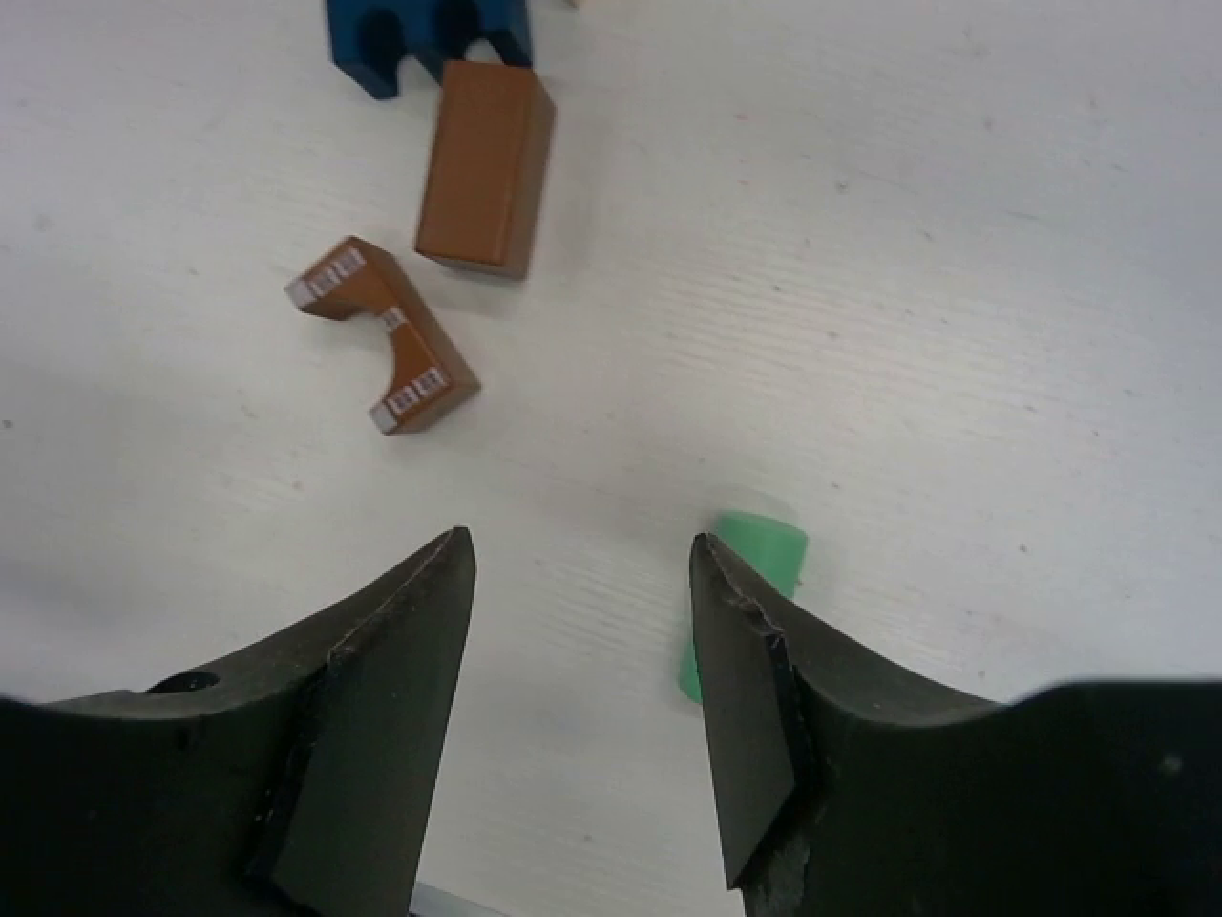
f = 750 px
A tray lid slides in from the camera's right side. Which is hidden last: the green cylinder at (766, 543) or the brown block at (499, 113)? the brown block
As the camera sees it, on which side, left or right, is the green cylinder at (766, 543) free to be touched without a sideways swipe also catching the brown block at (499, 113)? right
